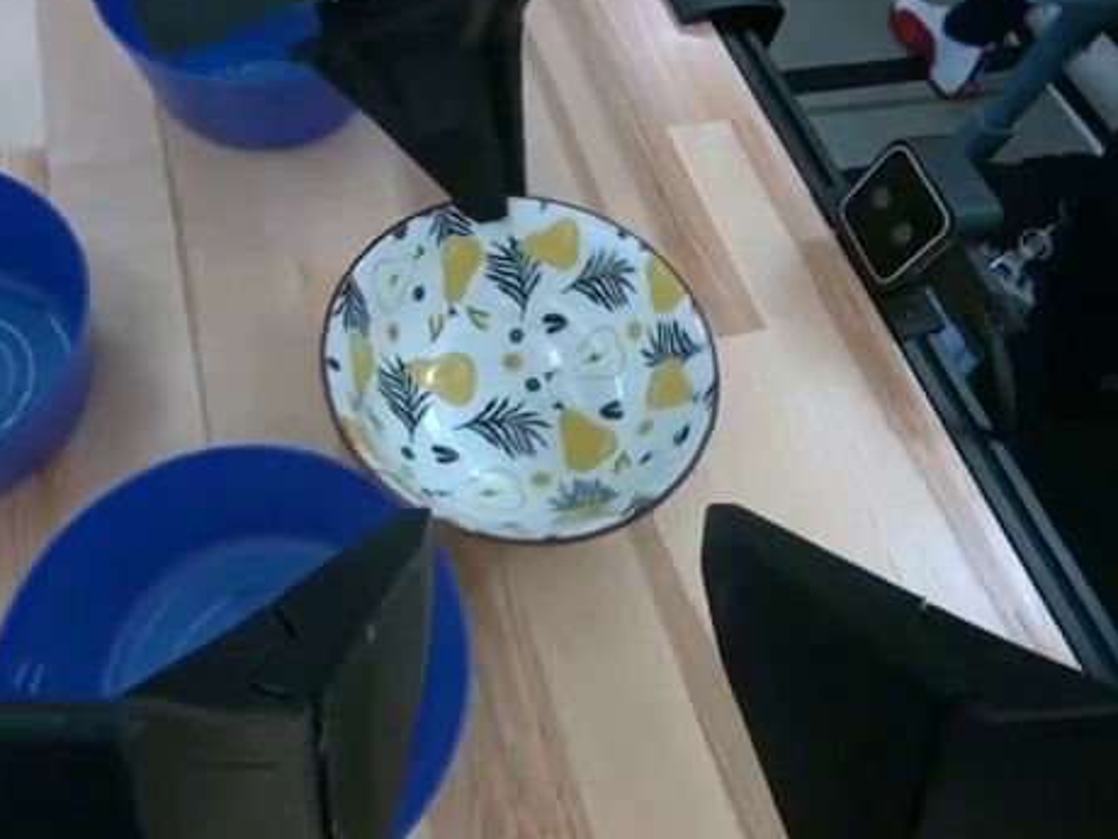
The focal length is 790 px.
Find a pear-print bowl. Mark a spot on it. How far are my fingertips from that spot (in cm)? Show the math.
Where the fingertips would meet: pixel (576, 546), depth: about 11.0 cm
Pear-print bowl: pixel (516, 348), depth: about 28.2 cm
Forward = object depth - fingertip depth = 28.2 - 11.0 = 17.2 cm
Right of the fingertips: about -0.5 cm
Down from the fingertips: about -4.0 cm
Straight-line distance = sqrt(forward^2 + right^2 + down^2) = sqrt(17.2^2 + (-0.5)^2 + (-4.0)^2) = 17.7 cm
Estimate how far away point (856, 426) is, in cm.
30.7
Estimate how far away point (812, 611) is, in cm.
7.7
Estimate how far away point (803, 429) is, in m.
0.304
